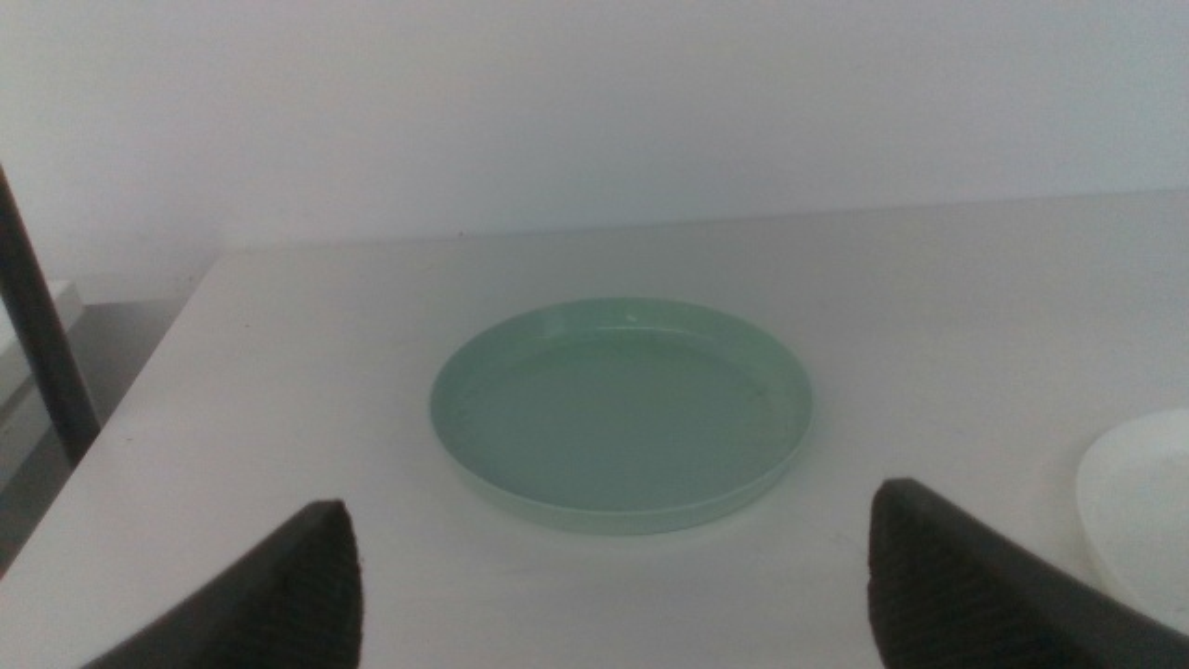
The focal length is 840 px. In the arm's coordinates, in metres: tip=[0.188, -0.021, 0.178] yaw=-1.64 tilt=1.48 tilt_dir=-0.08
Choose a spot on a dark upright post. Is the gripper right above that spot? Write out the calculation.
Dark upright post: pixel (41, 335)
Going straight down, the gripper lands: below the picture
Gap right in the picture ~ -0.263 m
Gap up in the picture ~ 0.266 m
Picture right, in the arm's axes = (cos(yaw), sin(yaw)) = (cos(-1.64), sin(-1.64)) = (-0.069, -0.998)
Picture up, in the arm's axes = (-sin(yaw), cos(yaw)) = (0.998, -0.069)
Move = gap right * picture right + gap up * picture up = -0.263 * (-0.069, -0.998) + 0.266 * (0.998, -0.069) = (0.284, 0.244) m
Target = tip + move = (0.188, -0.021) + (0.284, 0.244) = (0.472, 0.223) m
Distance to move = sqrt(0.284**2 + 0.244**2) = 0.374 m
Lined up (within 0.02 m)? 0.374 >= 0.02, so no
